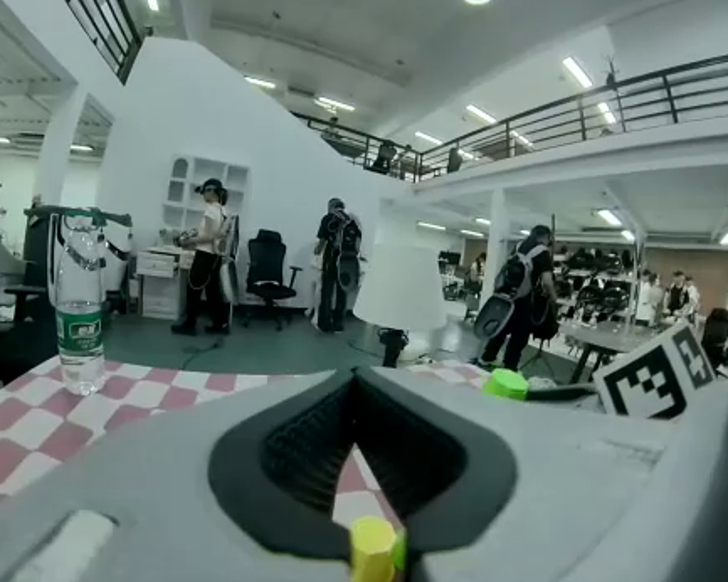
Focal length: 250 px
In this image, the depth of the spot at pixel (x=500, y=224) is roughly 3.731 m.
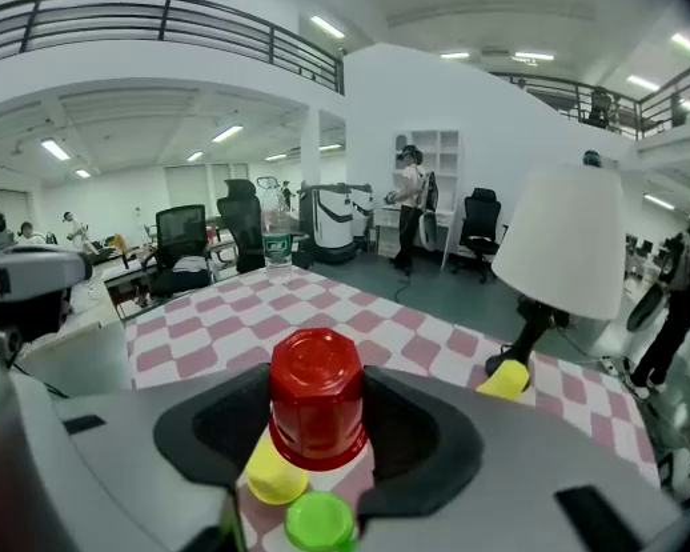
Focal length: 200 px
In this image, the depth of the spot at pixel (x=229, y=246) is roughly 2.226 m.
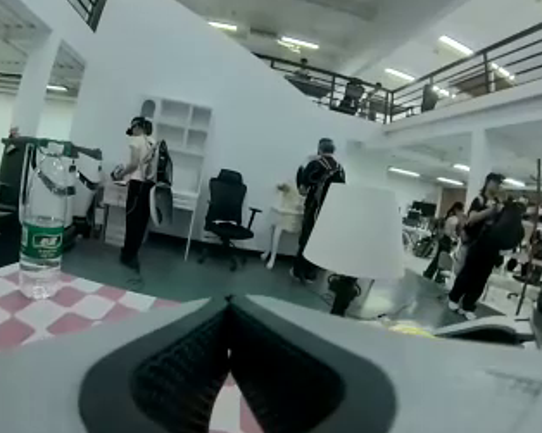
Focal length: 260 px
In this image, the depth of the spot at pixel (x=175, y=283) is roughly 2.349 m.
